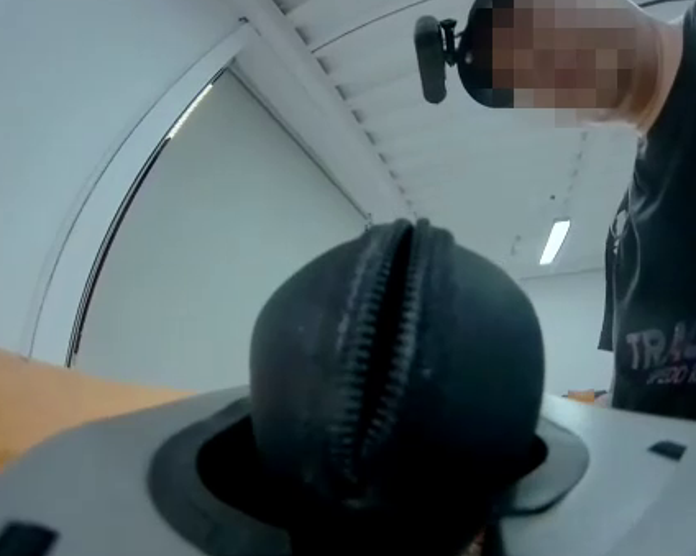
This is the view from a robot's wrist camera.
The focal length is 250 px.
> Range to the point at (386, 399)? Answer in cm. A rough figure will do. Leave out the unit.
8
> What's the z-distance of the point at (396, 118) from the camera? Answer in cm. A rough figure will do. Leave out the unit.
173
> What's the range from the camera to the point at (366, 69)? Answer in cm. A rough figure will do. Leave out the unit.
137
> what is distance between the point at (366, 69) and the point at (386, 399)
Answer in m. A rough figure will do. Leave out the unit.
1.95
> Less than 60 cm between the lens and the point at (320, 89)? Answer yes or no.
no
